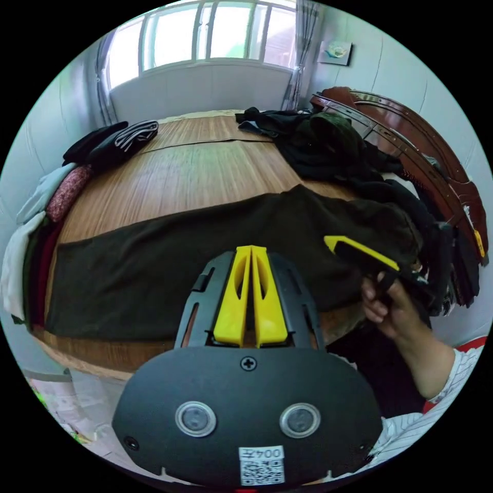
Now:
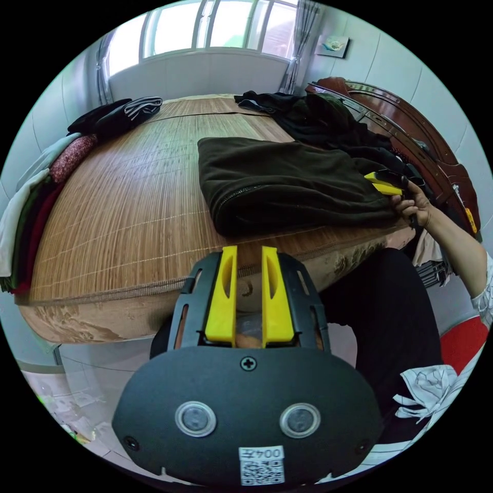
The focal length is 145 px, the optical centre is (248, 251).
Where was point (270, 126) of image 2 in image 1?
[272, 157]
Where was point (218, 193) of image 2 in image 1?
hidden
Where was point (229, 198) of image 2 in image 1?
hidden
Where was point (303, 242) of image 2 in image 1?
hidden
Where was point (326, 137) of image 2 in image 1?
[334, 170]
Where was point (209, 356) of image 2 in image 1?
on the gripper
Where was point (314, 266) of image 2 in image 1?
hidden
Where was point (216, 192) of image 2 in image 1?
hidden
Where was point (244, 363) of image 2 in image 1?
on the gripper
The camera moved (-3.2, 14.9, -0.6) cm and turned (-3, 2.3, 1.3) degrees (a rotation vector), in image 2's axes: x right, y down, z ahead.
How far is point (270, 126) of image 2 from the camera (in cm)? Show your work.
Match in image 1: (272, 157)
Lens distortion: too large to triangulate
Estimated depth ≈ 50.8 cm
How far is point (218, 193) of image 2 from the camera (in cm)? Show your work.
Match in image 1: hidden, so can't triangulate
Estimated depth ≈ 18.0 cm
